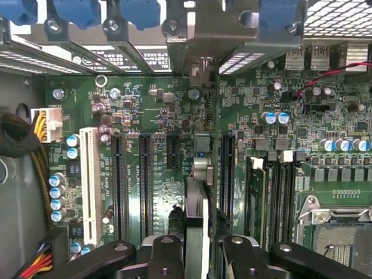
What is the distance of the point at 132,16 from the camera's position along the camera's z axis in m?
0.083

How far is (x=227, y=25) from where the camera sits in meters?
0.089

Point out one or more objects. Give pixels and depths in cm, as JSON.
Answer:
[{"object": "gpu", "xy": [198, 207], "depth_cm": 13.1}]

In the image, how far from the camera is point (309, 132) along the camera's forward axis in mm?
209

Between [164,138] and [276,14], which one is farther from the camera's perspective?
[164,138]

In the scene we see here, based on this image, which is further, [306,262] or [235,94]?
[235,94]

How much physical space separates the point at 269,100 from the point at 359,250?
0.143m

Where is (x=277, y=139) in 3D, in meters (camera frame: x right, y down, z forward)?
(0.069, 0.000, 0.207)

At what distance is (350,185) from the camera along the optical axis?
214 millimetres

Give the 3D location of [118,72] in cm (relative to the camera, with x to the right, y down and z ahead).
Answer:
(-4.7, -4.7, 19.0)

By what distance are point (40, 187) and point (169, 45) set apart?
6.37 inches

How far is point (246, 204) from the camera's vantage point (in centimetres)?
21.2

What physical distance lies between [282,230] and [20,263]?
7.54 inches

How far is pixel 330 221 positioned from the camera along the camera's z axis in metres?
0.215

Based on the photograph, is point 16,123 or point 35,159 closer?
point 16,123

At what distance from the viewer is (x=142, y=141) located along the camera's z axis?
20.4cm

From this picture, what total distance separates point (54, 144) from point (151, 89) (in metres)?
0.084

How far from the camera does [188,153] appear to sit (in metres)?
0.208
